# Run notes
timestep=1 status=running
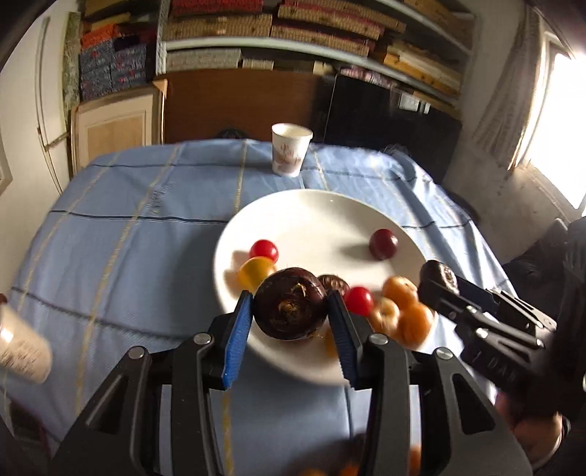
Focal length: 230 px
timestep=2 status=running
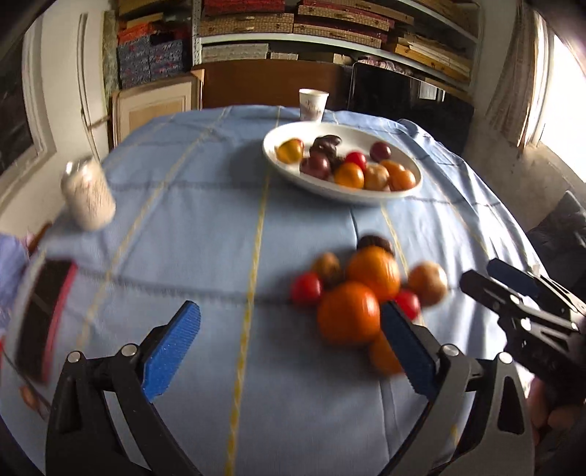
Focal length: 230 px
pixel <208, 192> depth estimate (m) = 0.279
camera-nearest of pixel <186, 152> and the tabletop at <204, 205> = tabletop at <204, 205>
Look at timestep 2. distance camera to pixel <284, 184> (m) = 0.300
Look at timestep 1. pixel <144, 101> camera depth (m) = 0.792
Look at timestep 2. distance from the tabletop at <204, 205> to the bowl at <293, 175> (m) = 0.113
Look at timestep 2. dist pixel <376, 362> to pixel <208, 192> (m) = 0.269
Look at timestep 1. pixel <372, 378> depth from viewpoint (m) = 0.061
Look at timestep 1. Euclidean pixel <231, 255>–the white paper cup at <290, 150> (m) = 0.231
